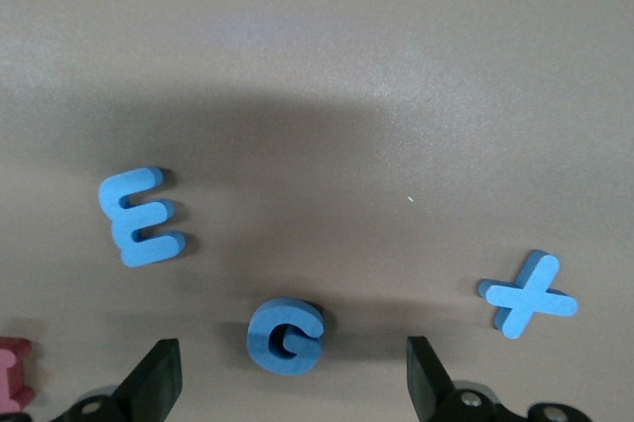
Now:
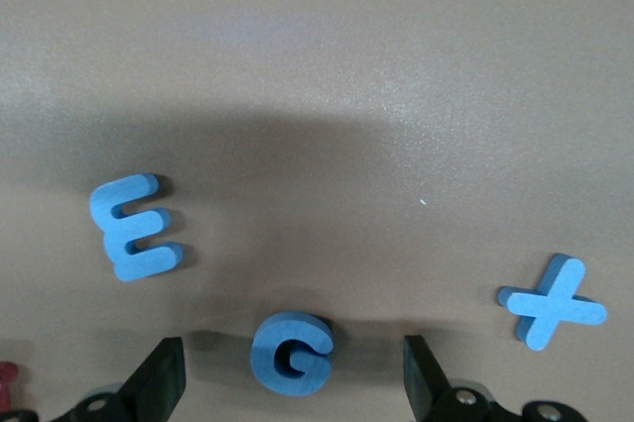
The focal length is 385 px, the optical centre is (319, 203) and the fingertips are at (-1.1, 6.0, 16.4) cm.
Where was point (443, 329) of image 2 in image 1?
[426, 317]
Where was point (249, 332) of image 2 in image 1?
[246, 316]
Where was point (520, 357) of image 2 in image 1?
[496, 344]
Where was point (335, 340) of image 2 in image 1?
[326, 324]
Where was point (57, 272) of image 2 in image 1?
[67, 257]
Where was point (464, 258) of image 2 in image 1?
[448, 252]
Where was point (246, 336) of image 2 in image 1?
[243, 320]
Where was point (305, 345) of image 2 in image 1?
[297, 329]
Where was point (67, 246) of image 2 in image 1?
[77, 232]
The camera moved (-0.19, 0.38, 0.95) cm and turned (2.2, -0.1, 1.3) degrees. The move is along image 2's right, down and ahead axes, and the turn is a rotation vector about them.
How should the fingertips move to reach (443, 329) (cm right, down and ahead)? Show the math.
Match in image 1: (426, 317)
Lens distortion: small
Without the rotation = (426, 317) rotated by (-2.2, 0.1, -1.3) degrees = (431, 331)
Disparity in x = 431 − 443 = -12 px
Pixels from centre = 431 − 319 = 112 px
Depth = (focal length × move right − pixels from centre × move ahead) ÷ disparity = (385 × (-0.19) − 112 × 0.95) ÷ (-12) = (-73.15 − 106.4) ÷ (-12) = -179.55 ÷ (-12) = 15.0 cm
Right of the camera = (x − centre x) × depth ÷ focal length = (443 − 319) × 15.0 ÷ 385 = 4.8 cm
Down from the camera = (y − centre y) × depth ÷ focal length = (329 − 203) × 15.0 ÷ 385 = 4.9 cm
From the fingertips = (right, down, depth) − fingertips = (4.8, 4.9, 15.0) − (-1.1, 6.0, 16.4) = (5.9, -1.1, -1.4) cm
If I closed now, would that point be between the fingertips? no
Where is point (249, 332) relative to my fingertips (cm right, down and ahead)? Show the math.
Match in image 1: (246, 316)
Lens distortion: small
Without the rotation = (246, 316) rotated by (-2.2, 0.1, -1.3) degrees = (249, 334)
Disparity in y = 334 − 332 = 2 px, too small to triangulate
Estimated depth ≈ 15.1 cm
Right of the camera = (x − centre x) × depth ÷ focal length = (249 − 319) × 15.1 ÷ 385 = -2.7 cm
Down from the camera = (y − centre y) × depth ÷ focal length = (332 − 203) × 15.1 ÷ 385 = 5.1 cm
From the fingertips = (right, down, depth) − fingertips = (-2.7, 5.1, 15.1) − (-1.1, 6.0, 16.4) = (-1.6, -0.9, -1.3) cm
If I closed now, would that point be between the fingertips? maybe
